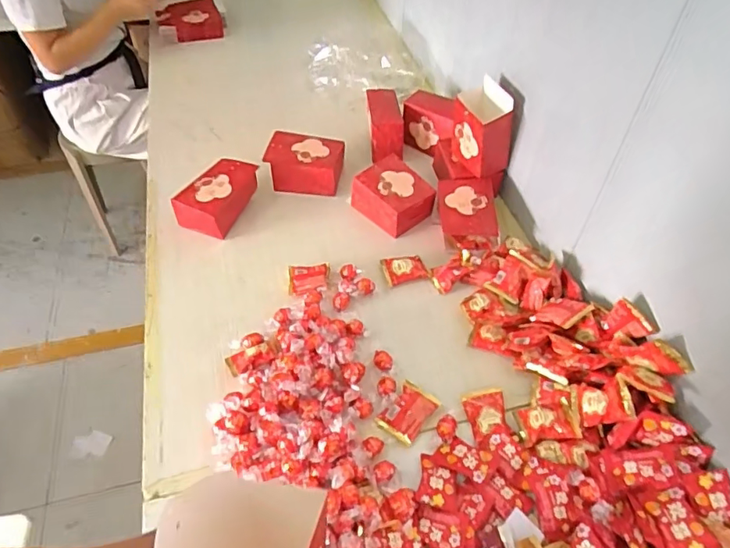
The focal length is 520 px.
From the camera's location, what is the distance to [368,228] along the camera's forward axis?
1.024 meters

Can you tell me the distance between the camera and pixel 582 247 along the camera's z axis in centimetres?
86.2

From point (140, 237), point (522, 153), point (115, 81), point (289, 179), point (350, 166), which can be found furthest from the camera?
point (140, 237)

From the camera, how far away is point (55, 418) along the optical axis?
1.672 meters

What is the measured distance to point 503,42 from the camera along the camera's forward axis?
1.221 meters

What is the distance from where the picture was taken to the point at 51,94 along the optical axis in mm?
1649

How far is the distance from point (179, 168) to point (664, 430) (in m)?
1.248

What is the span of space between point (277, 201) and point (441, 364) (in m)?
0.498

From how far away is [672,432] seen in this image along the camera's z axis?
647 millimetres

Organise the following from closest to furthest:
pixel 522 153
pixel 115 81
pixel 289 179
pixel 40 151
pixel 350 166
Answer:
pixel 522 153 < pixel 289 179 < pixel 350 166 < pixel 115 81 < pixel 40 151

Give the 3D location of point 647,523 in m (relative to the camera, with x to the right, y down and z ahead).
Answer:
(0.332, 0.293, 0.614)

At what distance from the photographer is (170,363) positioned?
0.870 meters

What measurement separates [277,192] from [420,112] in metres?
0.353

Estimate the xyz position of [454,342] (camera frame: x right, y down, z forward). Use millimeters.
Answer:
(146, 111, 852)

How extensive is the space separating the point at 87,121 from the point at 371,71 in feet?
2.982

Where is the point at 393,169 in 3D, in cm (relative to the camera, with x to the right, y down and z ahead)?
(5.7, -20.6, 103.4)

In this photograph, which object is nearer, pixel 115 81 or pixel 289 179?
pixel 289 179

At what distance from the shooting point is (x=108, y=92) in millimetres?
1631

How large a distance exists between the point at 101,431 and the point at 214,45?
4.020 ft

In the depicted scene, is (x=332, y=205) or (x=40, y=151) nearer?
(x=332, y=205)

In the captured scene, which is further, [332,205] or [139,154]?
[139,154]

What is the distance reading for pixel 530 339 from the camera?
771 millimetres

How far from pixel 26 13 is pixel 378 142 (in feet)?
3.504
